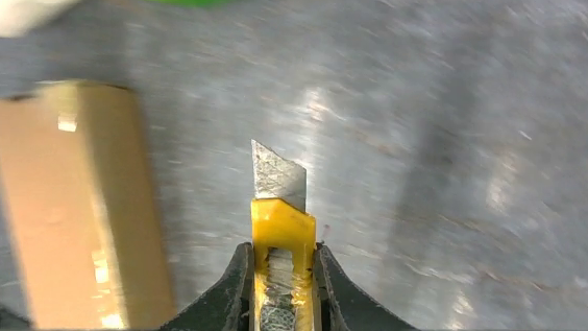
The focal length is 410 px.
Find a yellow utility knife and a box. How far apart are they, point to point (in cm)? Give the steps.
Yellow utility knife: pixel (284, 230), depth ≈ 13.7 cm
Box: pixel (66, 141), depth ≈ 24.7 cm
Offset in the image plane ≈ 14.3 cm
Depth offset = 24.7 - 13.7 = 11.0 cm
Straight-line distance = √(offset in the image plane² + depth offset²) = √(14.3² + 11.0²) = 18.0 cm
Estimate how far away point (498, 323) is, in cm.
22.5
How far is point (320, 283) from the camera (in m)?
0.107
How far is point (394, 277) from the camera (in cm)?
24.2
